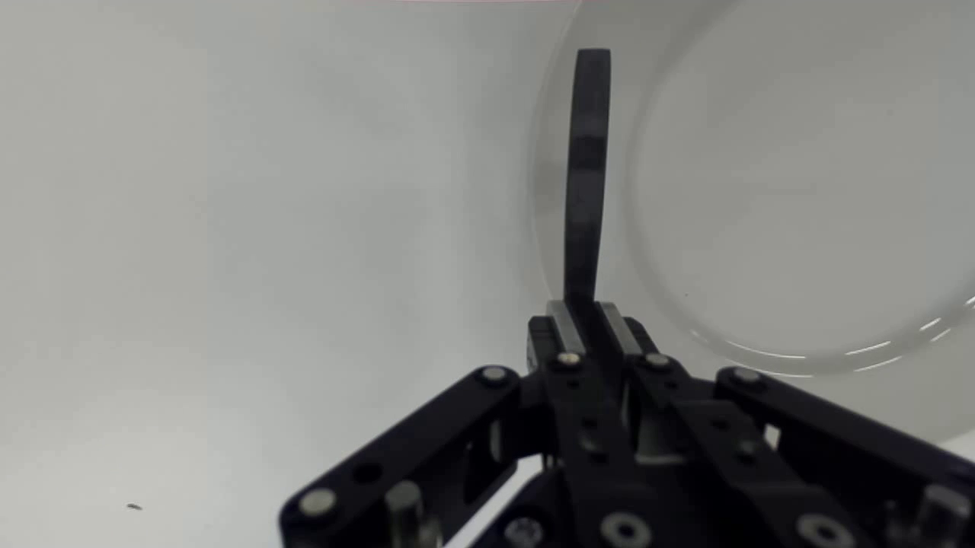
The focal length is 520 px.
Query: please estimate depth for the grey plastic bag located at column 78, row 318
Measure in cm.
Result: not in view
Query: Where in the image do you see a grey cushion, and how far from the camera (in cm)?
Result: not in this picture
Query: At which pixel can you see the plate, and how far away, in cm?
Result: column 800, row 174, 21.3 centimeters
